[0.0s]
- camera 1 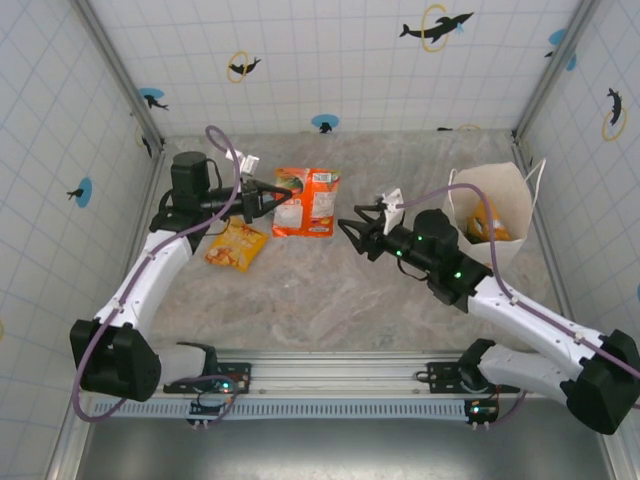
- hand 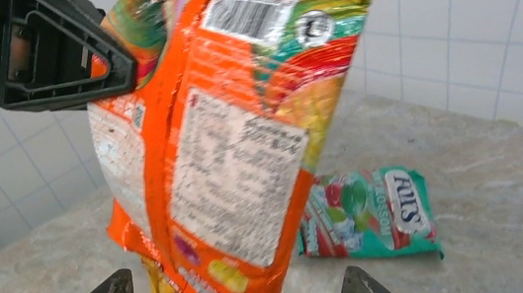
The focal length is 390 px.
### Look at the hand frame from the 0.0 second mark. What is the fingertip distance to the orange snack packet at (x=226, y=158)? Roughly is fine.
6cm

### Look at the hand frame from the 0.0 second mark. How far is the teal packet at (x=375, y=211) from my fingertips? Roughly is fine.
38cm

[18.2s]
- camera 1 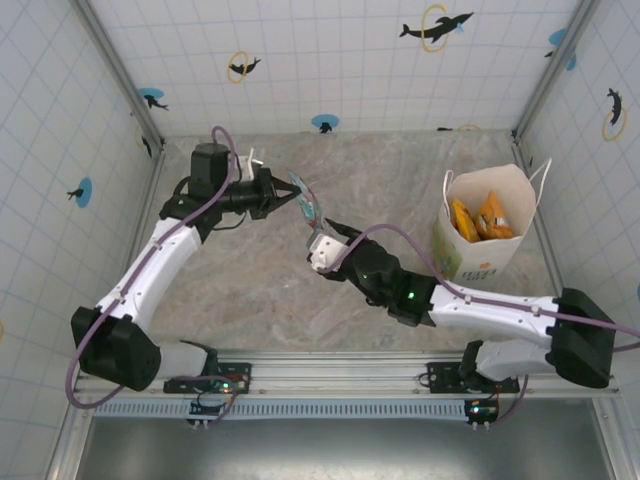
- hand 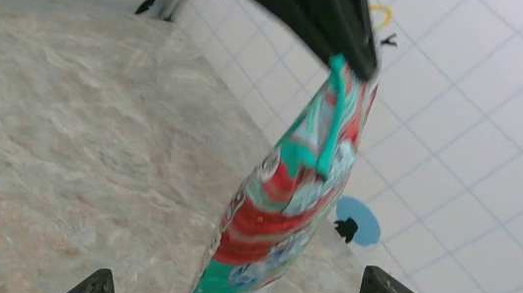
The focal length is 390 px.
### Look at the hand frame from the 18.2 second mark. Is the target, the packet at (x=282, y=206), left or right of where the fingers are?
right

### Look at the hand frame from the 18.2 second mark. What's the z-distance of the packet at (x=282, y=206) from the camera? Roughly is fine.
12cm

